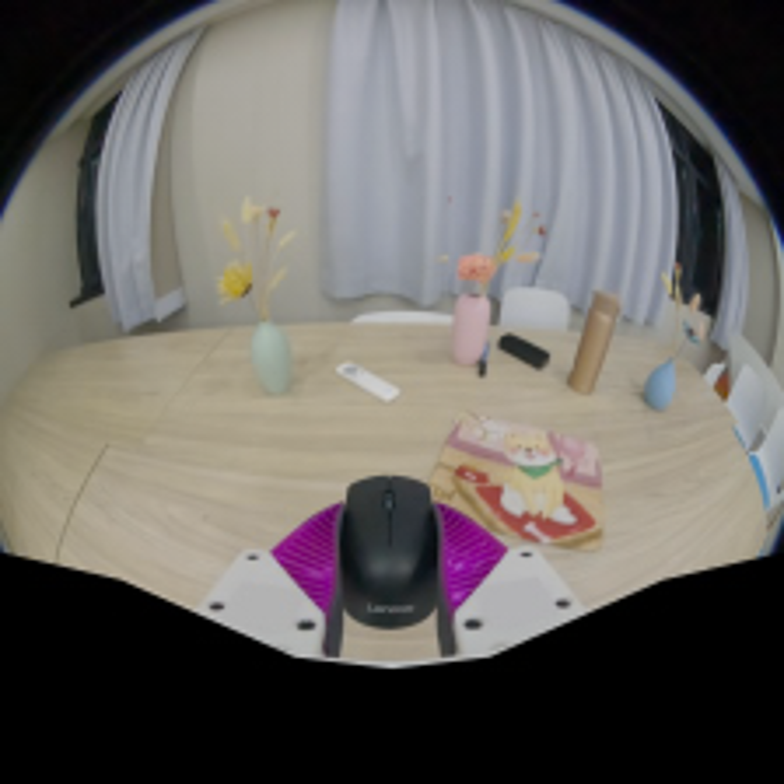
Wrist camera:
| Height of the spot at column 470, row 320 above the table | 107 mm. |
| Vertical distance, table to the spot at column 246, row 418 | 0 mm. |
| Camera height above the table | 326 mm. |
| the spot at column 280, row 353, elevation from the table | 89 mm. |
